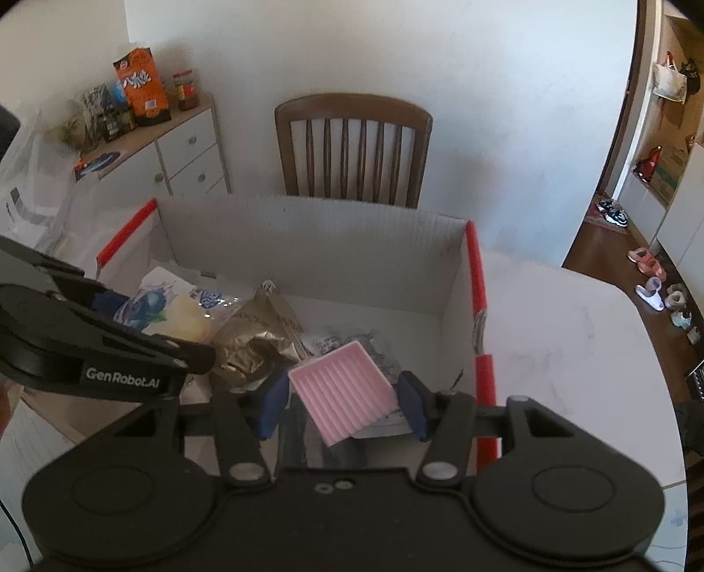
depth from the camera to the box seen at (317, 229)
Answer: It's roughly 25.3 centimetres from the lens.
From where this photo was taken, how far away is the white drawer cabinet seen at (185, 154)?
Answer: Roughly 81.5 centimetres from the viewpoint.
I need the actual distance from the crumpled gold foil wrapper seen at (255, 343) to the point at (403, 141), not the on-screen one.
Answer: Roughly 83.5 centimetres.
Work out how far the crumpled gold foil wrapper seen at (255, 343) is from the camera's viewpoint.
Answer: It's 22.8 centimetres away.
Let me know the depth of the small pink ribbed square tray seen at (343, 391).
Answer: Roughly 14.4 centimetres from the viewpoint.
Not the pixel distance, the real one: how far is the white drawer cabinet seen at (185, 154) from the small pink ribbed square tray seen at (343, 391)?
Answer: About 94.9 centimetres, straight-line.
